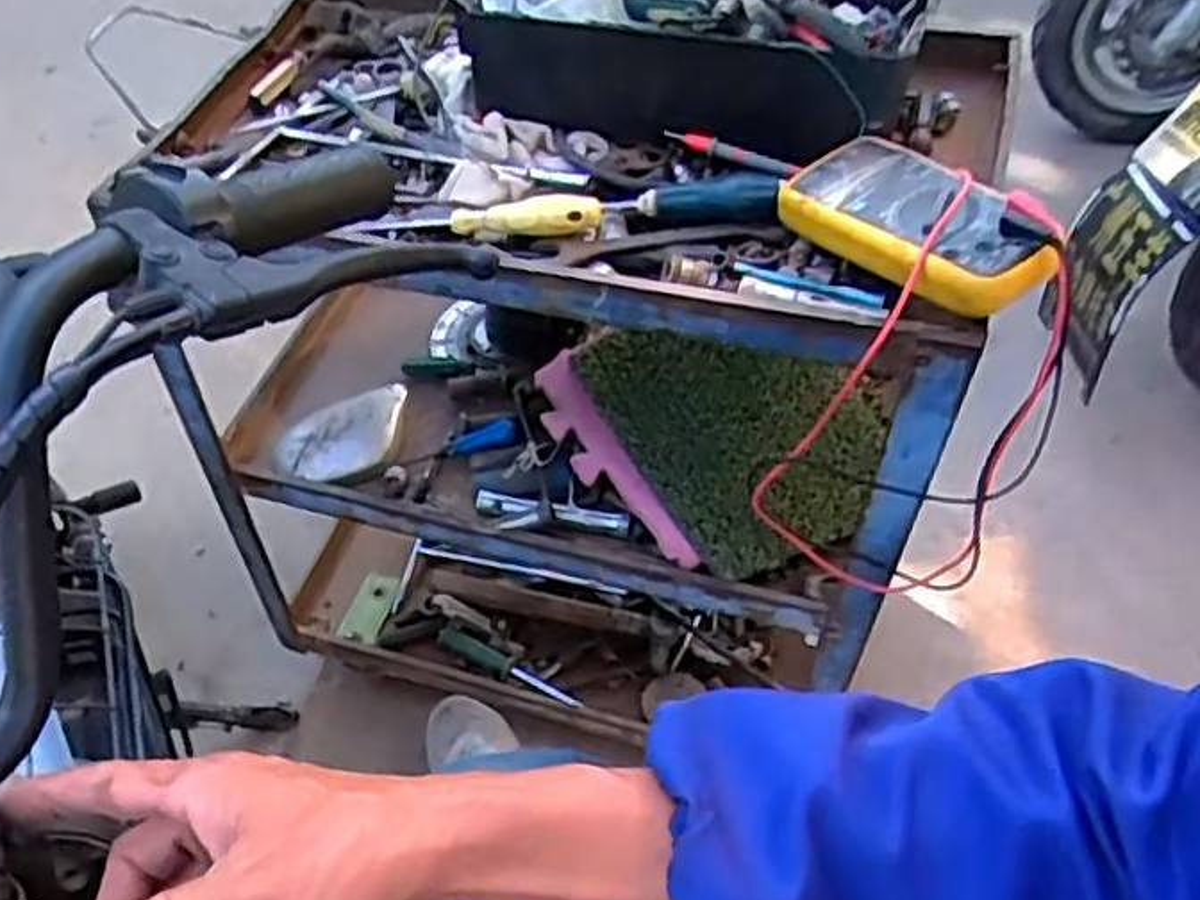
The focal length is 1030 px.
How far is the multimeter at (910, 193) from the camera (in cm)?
64.6
